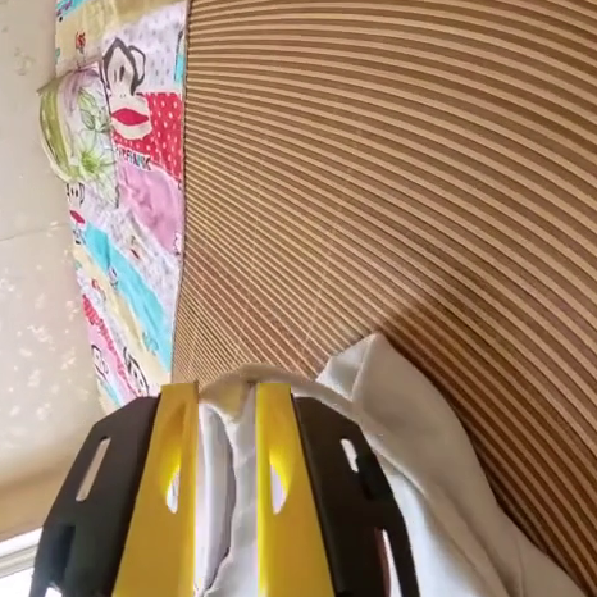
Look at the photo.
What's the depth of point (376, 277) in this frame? 30.4 centimeters
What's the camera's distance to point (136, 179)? 72.1 centimeters
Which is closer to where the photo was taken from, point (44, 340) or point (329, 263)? point (329, 263)
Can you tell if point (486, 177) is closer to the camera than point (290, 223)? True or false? true
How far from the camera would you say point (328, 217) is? 32.9 centimeters
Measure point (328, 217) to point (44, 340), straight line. 176.2 centimeters
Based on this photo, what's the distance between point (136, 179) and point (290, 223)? 51.4 centimeters
